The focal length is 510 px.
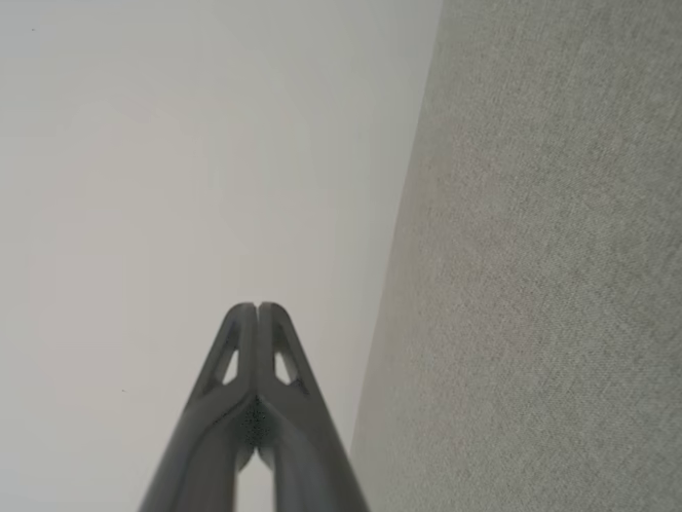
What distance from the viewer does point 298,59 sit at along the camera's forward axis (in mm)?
569

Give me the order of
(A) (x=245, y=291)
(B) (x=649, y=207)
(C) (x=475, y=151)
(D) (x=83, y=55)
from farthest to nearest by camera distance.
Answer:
(A) (x=245, y=291) → (D) (x=83, y=55) → (C) (x=475, y=151) → (B) (x=649, y=207)

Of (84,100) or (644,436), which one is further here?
(84,100)

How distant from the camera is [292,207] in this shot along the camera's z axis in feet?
2.10

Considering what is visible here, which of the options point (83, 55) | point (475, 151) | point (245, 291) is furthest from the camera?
point (245, 291)

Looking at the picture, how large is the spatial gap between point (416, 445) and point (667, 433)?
0.594 ft

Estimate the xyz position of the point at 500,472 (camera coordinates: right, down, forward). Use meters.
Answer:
(0.070, 0.097, 0.237)

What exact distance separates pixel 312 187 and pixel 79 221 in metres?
0.28

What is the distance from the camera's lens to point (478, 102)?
26.4cm

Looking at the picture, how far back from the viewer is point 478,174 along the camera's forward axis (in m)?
0.26

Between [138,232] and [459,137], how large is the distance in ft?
1.48

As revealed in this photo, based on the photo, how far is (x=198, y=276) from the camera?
65.0cm

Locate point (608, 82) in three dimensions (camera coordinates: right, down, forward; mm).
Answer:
(87, -57, 183)

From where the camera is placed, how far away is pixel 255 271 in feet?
2.19

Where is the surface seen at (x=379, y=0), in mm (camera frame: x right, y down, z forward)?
(39, -274, 562)

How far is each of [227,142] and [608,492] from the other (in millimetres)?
511

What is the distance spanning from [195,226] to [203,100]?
154 millimetres

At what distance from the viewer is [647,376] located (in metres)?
0.17

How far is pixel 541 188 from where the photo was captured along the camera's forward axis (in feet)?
0.70

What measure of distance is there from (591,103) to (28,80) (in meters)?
0.53

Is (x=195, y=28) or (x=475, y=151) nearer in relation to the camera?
(x=475, y=151)

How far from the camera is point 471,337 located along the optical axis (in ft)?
0.85

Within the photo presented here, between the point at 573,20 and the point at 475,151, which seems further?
the point at 475,151
